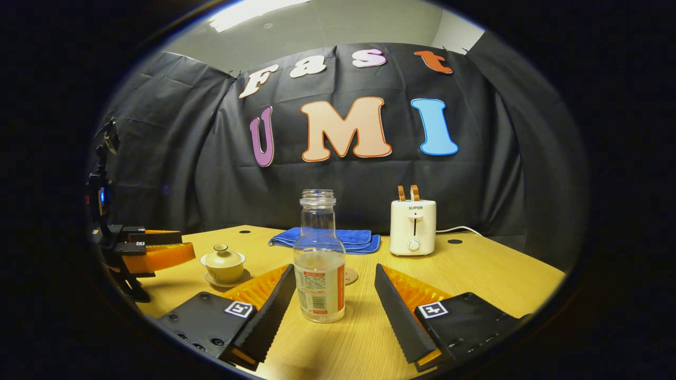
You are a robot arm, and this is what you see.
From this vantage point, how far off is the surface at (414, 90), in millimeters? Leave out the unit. 551
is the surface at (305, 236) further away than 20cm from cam no
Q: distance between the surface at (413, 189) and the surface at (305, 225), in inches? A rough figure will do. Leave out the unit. 15
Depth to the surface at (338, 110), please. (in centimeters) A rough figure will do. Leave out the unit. 65
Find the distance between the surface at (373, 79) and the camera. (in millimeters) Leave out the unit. 603
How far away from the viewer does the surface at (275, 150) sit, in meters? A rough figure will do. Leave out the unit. 0.76
